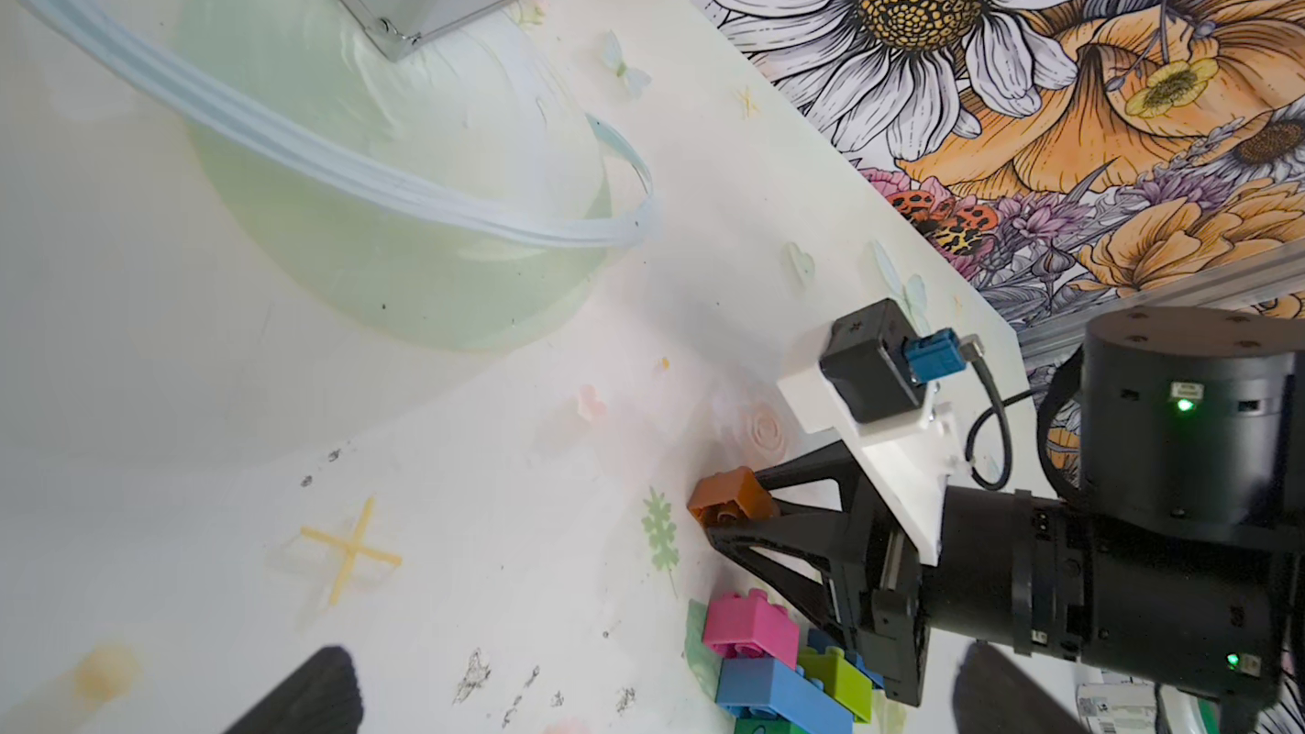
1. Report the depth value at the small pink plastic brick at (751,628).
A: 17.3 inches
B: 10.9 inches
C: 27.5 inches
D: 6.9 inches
B
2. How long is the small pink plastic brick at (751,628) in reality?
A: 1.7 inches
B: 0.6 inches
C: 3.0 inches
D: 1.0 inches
A
